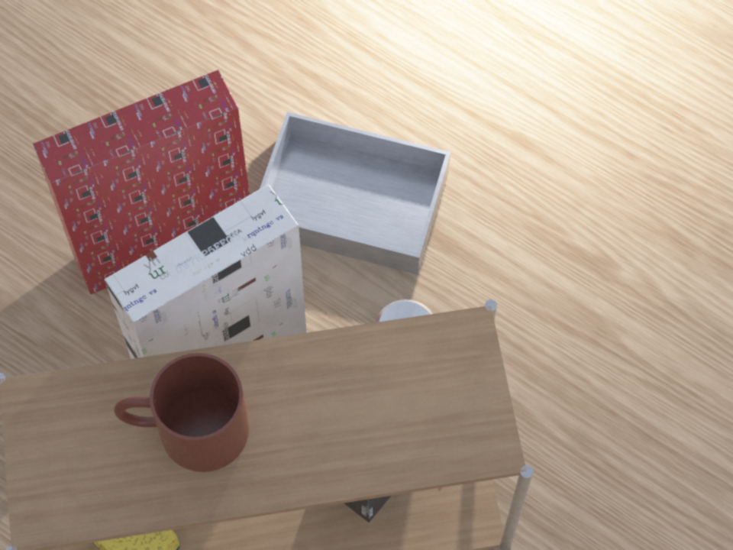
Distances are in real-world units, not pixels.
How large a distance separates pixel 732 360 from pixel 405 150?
1.456 feet

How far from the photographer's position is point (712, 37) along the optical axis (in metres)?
2.02

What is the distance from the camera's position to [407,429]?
5.028 ft

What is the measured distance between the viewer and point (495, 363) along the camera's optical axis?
5.122ft

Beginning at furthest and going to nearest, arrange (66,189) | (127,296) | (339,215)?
(339,215), (66,189), (127,296)

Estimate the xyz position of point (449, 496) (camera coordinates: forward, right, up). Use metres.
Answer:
(1.754, 0.089, -0.238)

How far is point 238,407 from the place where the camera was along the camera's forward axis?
1.45 meters

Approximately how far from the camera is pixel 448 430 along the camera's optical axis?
5.027ft

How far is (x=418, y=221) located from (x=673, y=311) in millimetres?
309

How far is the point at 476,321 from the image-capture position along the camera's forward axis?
5.184 ft

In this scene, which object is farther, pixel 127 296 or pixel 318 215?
pixel 318 215

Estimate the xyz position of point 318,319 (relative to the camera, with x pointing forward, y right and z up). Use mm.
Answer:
(1851, -54, -50)

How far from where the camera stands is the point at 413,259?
184.3 centimetres

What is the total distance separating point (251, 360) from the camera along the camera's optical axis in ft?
5.12

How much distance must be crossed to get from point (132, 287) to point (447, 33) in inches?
25.73

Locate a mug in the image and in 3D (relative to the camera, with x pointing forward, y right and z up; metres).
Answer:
[195,411], at (1.535, -0.161, -0.128)

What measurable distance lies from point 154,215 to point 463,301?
14.33 inches

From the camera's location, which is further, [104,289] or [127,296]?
[104,289]
